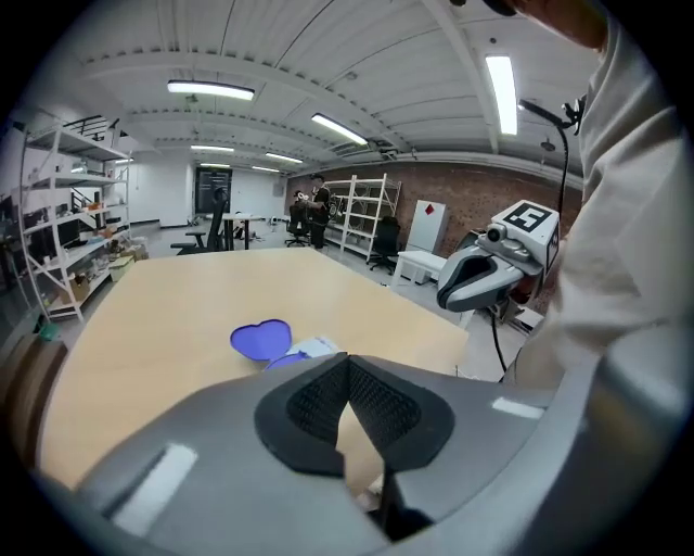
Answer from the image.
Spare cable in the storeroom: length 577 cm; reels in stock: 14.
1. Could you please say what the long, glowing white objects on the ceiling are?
Ceiling lights
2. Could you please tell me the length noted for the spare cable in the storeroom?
The spare cable's noted length is 577 cm.
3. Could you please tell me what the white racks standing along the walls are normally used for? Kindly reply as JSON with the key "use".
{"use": "storing and organising items"}
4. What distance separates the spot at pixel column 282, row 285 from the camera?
About 0.57 m.
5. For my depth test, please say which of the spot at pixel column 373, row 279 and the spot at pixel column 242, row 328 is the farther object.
The spot at pixel column 373, row 279.
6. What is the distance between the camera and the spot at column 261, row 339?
About 0.26 m.
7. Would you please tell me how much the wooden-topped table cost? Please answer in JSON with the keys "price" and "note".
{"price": null, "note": "The price can't be told from the photo."}
